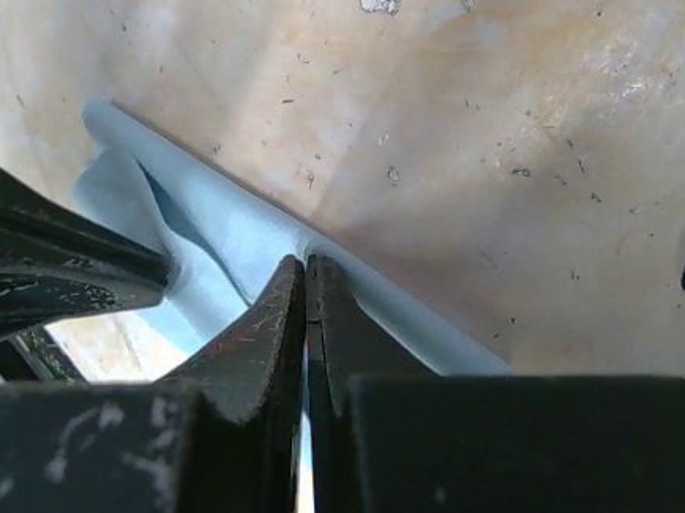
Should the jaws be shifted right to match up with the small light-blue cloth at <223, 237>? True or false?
false
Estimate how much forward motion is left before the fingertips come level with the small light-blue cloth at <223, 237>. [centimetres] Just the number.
1.6
